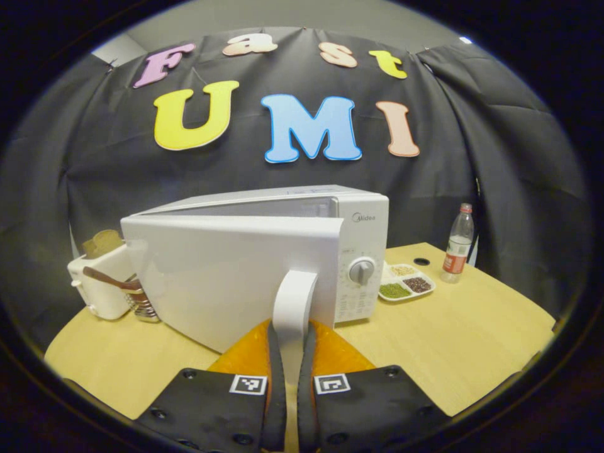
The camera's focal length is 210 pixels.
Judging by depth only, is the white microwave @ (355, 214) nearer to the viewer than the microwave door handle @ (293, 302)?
no
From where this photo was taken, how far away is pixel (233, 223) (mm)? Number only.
144
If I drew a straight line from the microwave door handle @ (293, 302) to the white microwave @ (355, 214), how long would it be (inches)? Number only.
7.3
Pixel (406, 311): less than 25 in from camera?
yes
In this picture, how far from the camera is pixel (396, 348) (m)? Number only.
0.263
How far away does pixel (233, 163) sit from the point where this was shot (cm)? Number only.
62.6
